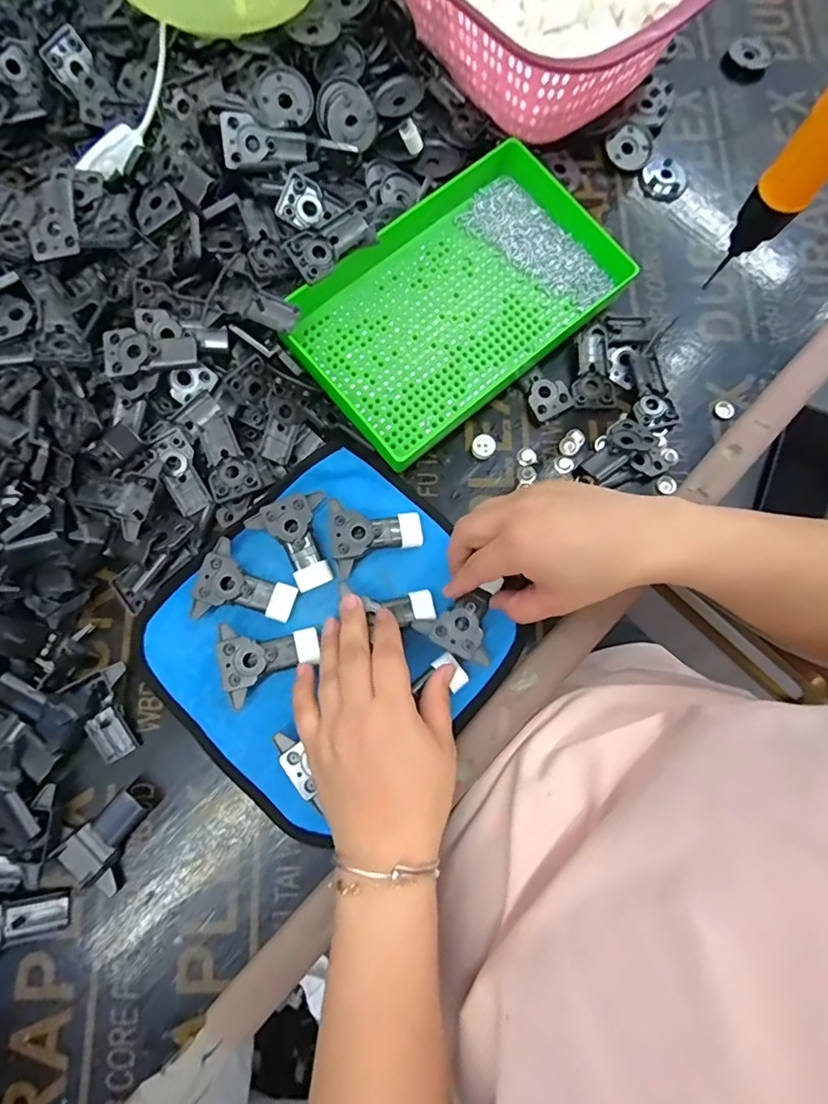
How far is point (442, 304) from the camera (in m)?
0.385
